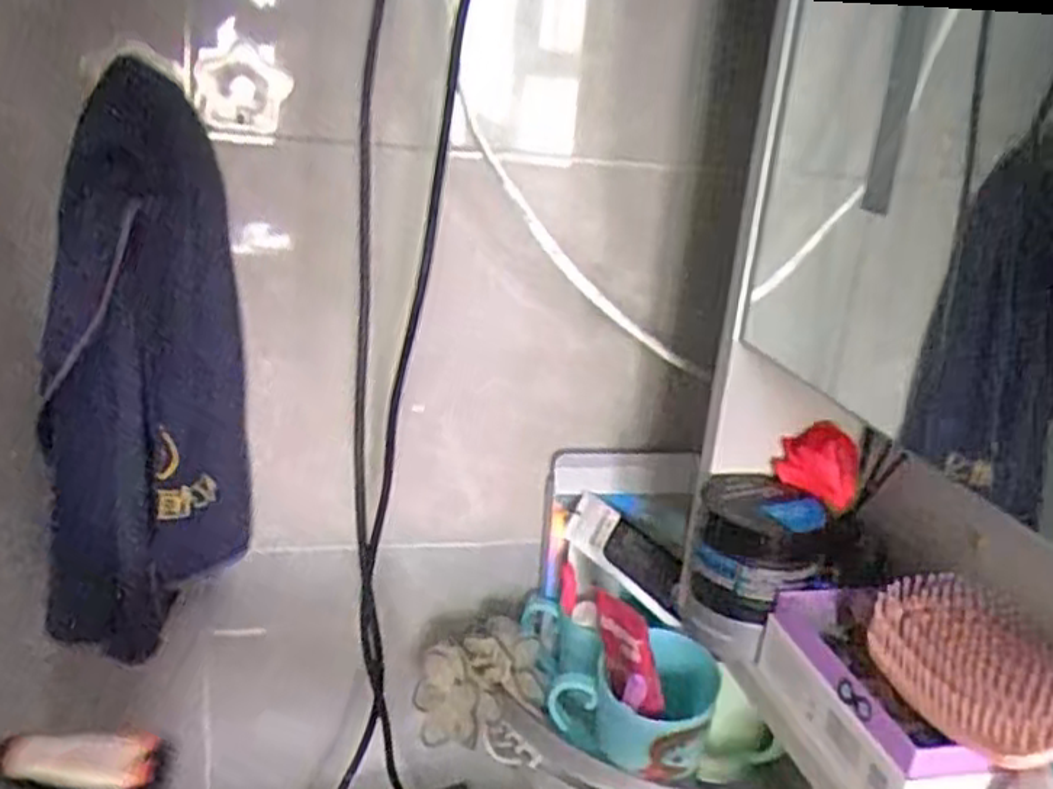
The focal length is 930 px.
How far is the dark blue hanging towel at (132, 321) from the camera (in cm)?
60.0
